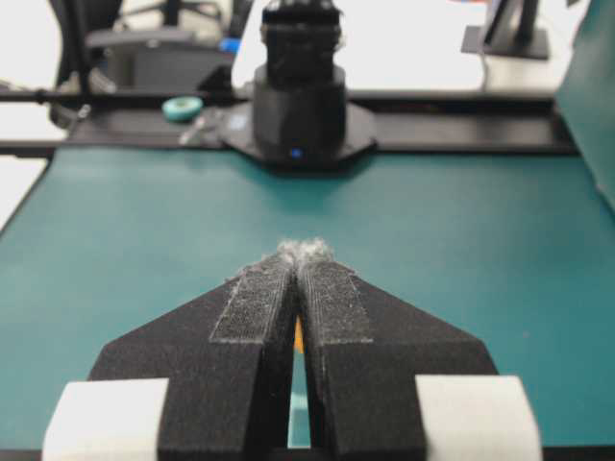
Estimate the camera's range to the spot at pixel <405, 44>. Roughly 116.5 centimetres.
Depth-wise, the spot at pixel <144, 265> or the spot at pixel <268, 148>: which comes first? The spot at pixel <144, 265>.
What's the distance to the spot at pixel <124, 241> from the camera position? Roughly 64.6 centimetres.
